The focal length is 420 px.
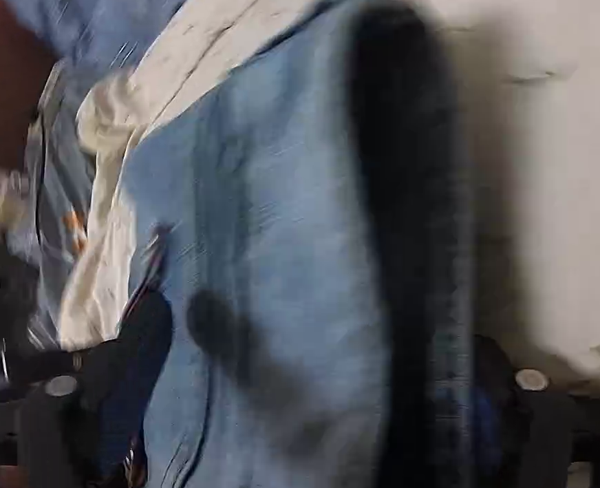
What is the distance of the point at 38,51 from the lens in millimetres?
738

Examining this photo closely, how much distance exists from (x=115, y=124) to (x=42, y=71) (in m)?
0.430

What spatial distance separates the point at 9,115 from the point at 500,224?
0.942 metres

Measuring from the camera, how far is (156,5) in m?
0.486

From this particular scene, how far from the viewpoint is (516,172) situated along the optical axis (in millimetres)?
110

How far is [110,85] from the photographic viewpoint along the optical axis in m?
0.546

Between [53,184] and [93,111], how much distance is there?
161 millimetres

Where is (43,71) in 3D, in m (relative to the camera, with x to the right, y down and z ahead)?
(-0.567, -0.361, 0.753)

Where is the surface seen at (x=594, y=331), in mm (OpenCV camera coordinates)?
(73, 25, 86)

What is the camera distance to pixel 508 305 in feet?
0.347

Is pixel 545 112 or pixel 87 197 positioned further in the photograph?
pixel 87 197

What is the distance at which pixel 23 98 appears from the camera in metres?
0.735

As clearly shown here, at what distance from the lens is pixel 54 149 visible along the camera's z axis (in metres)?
0.634

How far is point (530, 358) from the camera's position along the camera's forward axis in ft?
0.318

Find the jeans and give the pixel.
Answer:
[282,267]

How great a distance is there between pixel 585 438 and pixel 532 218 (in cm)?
6.2
